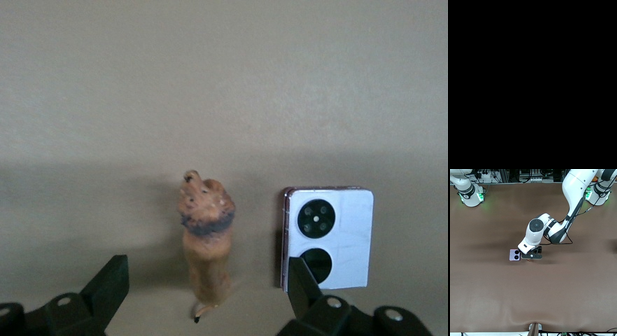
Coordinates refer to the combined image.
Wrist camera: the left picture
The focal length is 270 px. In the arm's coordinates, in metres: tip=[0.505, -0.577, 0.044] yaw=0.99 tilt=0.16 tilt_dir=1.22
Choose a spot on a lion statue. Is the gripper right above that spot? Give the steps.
Lion statue: at (206, 245)
Going straight down, the gripper lands at: (209, 271)
Gap right in the picture ≈ -0.002 m
Gap up in the picture ≈ 0.021 m
Picture right, in the arm's axes = (cos(yaw), sin(yaw)) = (cos(0.99), sin(0.99)) = (0.549, 0.836)
Picture up, in the arm's axes = (-sin(yaw), cos(yaw)) = (-0.836, 0.549)
Move = gap right · picture right + gap up · picture up = -0.002 · (0.549, 0.836) + 0.021 · (-0.836, 0.549) = (-0.019, 0.010) m
New position = tip + move = (0.505, -0.577) + (-0.019, 0.010) = (0.486, -0.567) m
Length of the move = √((-0.019)² + 0.010²) = 0.021 m
Lined up (within 0.02 m)? 0.021 ≥ 0.02, so no
